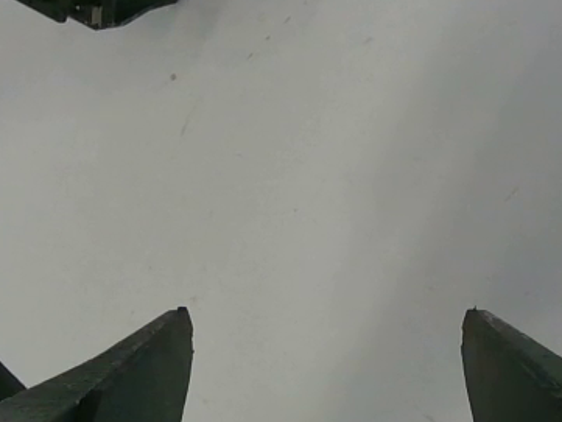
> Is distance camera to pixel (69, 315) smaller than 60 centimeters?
yes
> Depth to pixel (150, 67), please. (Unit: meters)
0.421 meters
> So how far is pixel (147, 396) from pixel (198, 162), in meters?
0.291 meters
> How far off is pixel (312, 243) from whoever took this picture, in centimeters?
35.4 centimeters
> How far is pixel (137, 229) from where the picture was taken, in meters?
0.414 meters
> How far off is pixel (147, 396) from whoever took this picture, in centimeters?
11.3 centimeters
